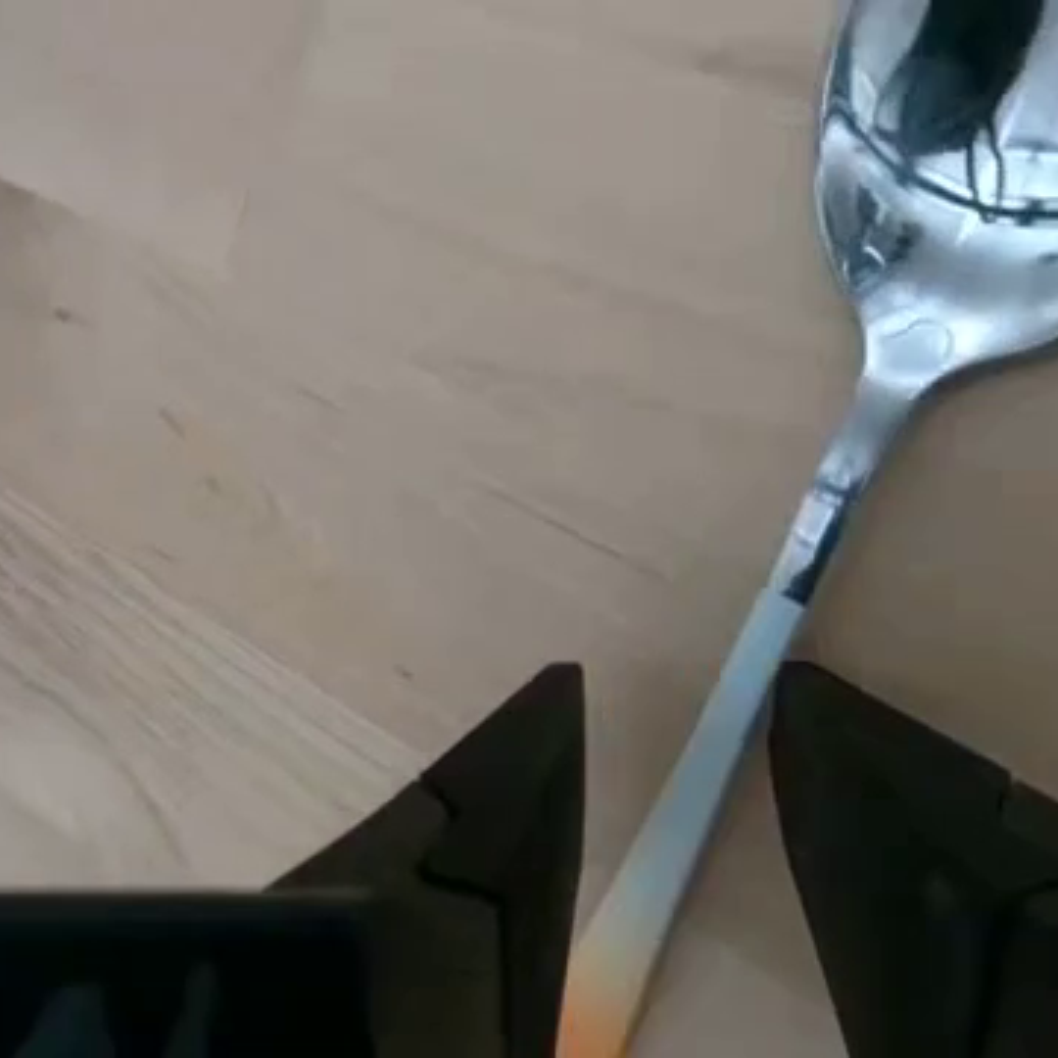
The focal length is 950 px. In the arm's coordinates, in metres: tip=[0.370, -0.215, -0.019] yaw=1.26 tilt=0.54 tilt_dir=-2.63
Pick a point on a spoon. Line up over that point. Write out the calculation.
Spoon: pixel (930, 265)
Where the gripper would land: (673, 695)
Gap right in the picture ≈ 0.029 m
Gap up in the picture ≈ 0.041 m
Picture right, in the arm's axes = (cos(yaw), sin(yaw)) = (cos(1.26), sin(1.26)) = (0.306, 0.952)
Picture up, in the arm's axes = (-sin(yaw), cos(yaw)) = (-0.952, 0.306)
Move = gap right × picture right + gap up × picture up = 0.029 × (0.306, 0.952) + 0.041 × (-0.952, 0.306) = (-0.030, 0.040) m
Target = tip + move = (0.370, -0.215) + (-0.030, 0.040) = (0.340, -0.175) m
Distance to move = √((-0.030)² + 0.040²) = 0.050 m
Already lined up (within 0.02 m)? 0.050 ≥ 0.02, so no
